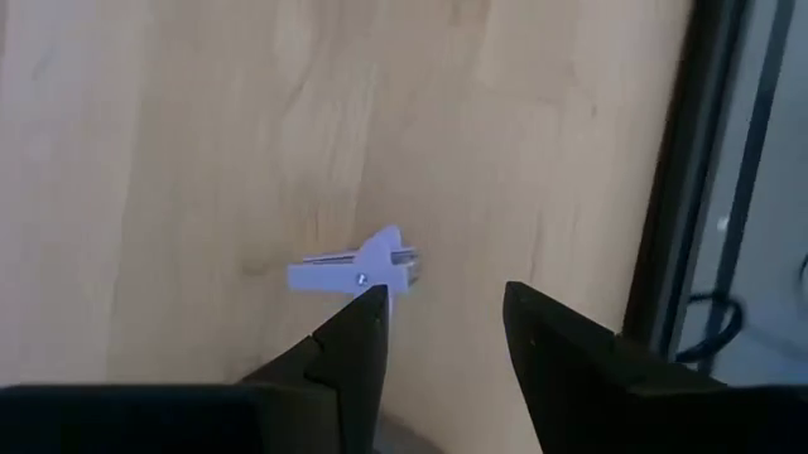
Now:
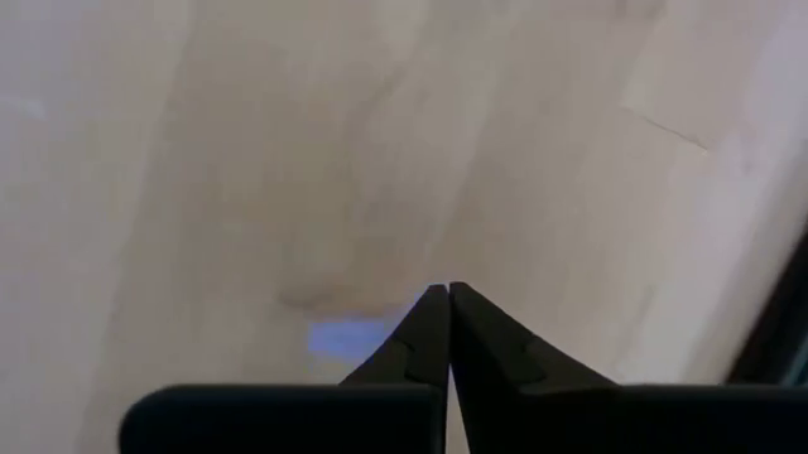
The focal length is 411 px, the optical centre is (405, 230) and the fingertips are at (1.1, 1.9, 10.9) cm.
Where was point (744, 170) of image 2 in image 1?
[590, 115]
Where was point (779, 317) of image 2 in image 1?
[655, 224]
